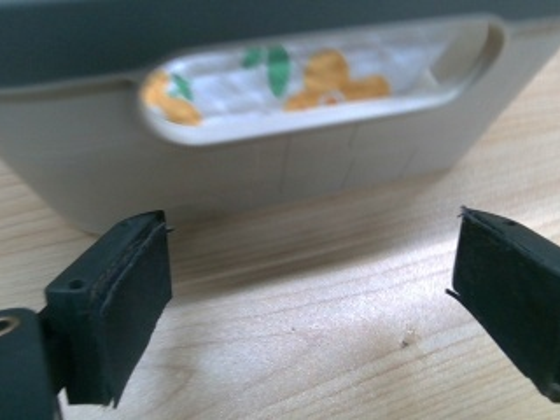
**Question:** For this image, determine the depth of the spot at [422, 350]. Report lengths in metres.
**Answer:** About 0.121 m.

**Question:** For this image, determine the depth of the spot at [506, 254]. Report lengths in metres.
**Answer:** About 0.079 m.

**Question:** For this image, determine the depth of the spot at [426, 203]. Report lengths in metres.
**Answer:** About 0.151 m.

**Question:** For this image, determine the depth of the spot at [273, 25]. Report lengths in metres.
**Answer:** About 0.068 m.

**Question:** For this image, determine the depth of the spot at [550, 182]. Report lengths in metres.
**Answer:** About 0.161 m.

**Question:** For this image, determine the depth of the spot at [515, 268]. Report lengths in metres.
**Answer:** About 0.077 m.

